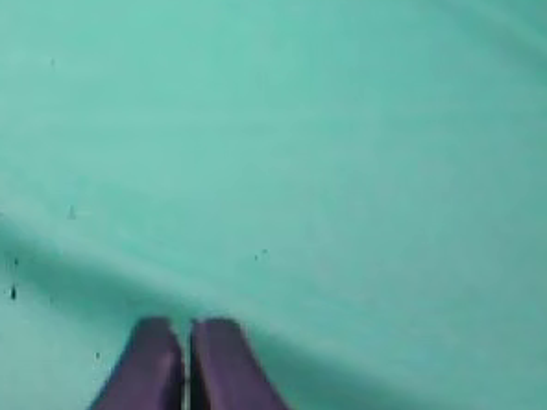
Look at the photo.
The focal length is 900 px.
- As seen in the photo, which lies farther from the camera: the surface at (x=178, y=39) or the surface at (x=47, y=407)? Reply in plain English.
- The surface at (x=178, y=39), it's more distant.
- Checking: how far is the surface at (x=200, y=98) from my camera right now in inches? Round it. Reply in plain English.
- That's 16 inches.
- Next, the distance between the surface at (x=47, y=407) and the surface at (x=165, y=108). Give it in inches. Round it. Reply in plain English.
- Best guess: 6 inches.
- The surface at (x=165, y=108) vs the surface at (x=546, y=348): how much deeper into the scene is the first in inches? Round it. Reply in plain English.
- It's 4 inches farther away.
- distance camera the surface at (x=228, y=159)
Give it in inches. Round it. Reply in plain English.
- That's 14 inches.
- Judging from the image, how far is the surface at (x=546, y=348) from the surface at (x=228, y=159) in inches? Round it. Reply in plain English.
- I get 5 inches.
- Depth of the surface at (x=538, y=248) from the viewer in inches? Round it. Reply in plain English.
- Roughly 13 inches from the viewpoint.
